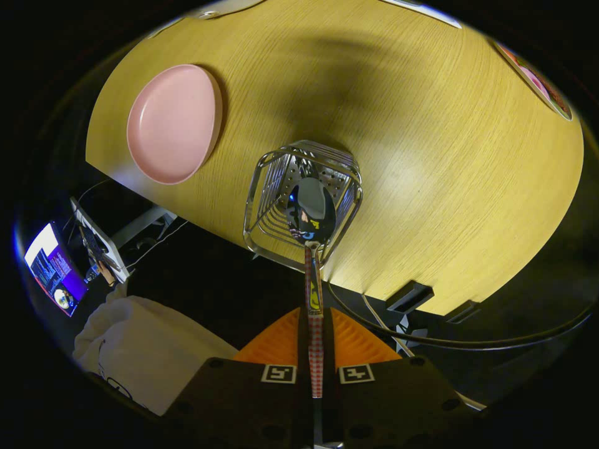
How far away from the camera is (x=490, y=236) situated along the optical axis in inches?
7.67

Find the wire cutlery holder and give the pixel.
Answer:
(269, 186)

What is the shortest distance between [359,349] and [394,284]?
0.249 m

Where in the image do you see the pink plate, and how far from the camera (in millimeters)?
[173,123], 218 millimeters

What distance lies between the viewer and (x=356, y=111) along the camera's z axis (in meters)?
0.174

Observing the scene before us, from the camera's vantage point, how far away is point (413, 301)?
0.927 feet

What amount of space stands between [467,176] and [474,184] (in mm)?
16

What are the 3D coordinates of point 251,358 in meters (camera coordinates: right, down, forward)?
(-0.024, 0.070, 0.073)

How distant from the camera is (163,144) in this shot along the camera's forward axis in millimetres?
239

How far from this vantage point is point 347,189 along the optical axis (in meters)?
0.216

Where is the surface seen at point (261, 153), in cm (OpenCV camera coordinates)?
(-4.7, -9.6, 22.7)

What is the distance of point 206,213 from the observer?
0.298m

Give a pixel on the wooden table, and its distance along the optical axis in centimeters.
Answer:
(444, 156), 17.0 centimeters

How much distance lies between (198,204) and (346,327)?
0.285m

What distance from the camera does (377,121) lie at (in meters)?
0.174

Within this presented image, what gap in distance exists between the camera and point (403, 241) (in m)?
0.243

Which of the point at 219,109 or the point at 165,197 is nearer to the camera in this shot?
the point at 219,109

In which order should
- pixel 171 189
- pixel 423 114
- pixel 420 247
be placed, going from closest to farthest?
pixel 423 114 < pixel 420 247 < pixel 171 189

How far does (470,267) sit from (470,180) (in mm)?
167

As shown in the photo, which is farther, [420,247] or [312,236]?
[420,247]

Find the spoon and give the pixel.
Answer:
(313,216)

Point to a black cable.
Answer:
(475,345)
